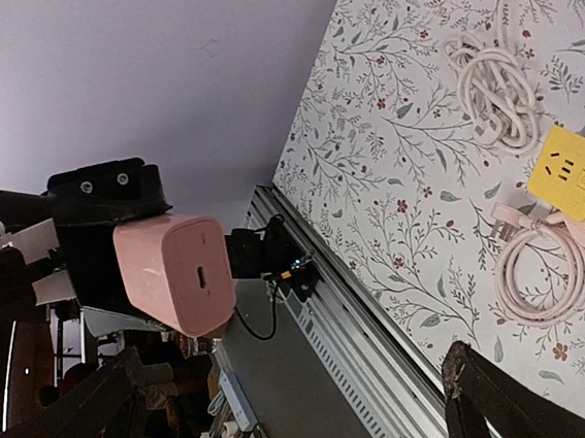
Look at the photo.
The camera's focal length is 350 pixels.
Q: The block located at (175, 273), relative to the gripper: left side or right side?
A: left
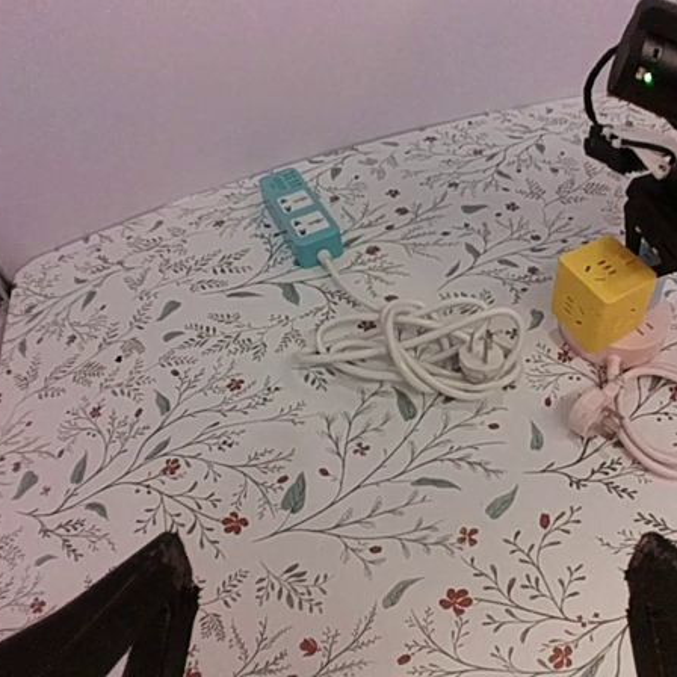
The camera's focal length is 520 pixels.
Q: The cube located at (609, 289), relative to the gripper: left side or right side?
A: right
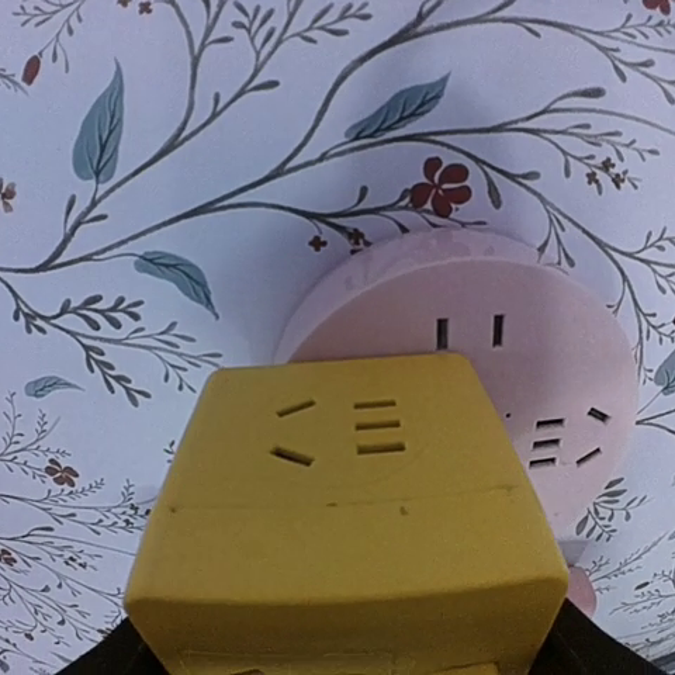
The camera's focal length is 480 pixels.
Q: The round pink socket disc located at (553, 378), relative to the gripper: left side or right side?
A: right
